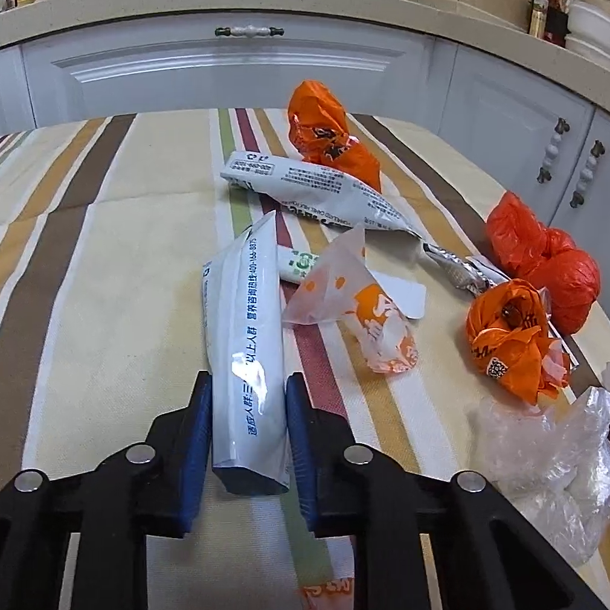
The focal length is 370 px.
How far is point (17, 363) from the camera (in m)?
0.145
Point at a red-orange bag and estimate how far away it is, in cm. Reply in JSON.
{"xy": [530, 250], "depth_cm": 17.2}
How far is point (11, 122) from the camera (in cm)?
50.7
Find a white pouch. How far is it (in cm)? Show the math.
Location: (238, 288)
Edge pixels: (207, 356), (282, 352)
Span in the image = √((282 − 207)² + (356 − 352)²) = 75 px
Real span ≈ 2.5 cm
Distance from the camera = focal length × real span / span in the image = 370 × 2.5 / 75 = 12.3 cm
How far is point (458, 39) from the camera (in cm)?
51.9
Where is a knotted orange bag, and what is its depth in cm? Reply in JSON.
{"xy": [514, 348], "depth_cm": 12.8}
